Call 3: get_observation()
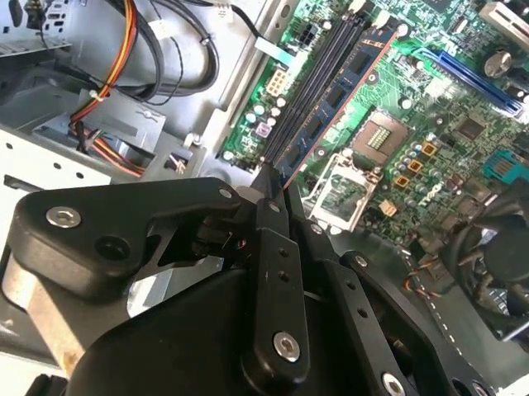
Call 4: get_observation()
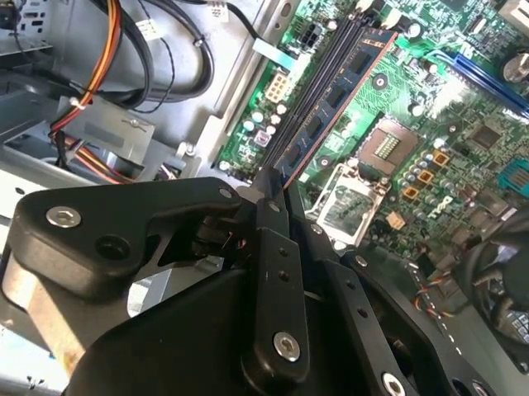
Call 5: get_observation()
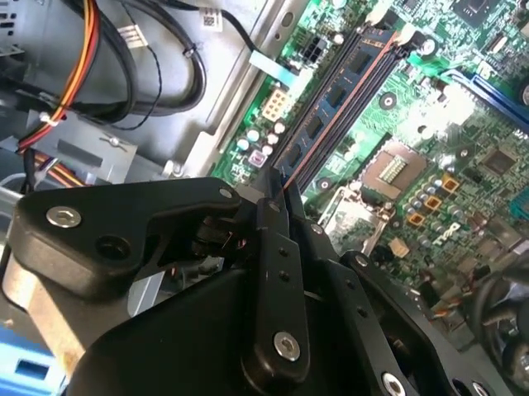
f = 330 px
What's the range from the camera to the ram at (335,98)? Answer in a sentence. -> It's roughly 14.9 centimeters from the lens.
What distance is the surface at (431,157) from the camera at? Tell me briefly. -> Maybe 24.5 centimeters.
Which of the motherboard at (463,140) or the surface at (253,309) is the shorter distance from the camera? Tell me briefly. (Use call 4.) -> The surface at (253,309).
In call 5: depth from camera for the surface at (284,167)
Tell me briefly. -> About 16.1 centimeters from the camera.
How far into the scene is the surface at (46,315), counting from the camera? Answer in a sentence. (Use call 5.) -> Its depth is about 6.4 centimeters.
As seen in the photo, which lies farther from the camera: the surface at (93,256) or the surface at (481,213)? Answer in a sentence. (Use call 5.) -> The more distant is the surface at (481,213).
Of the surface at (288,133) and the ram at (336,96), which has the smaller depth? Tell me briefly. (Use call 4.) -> the ram at (336,96)
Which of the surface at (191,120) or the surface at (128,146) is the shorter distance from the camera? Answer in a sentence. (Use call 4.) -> The surface at (128,146) is in front.
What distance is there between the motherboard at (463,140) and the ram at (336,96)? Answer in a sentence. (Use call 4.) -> My estimate is 18.2 centimeters.
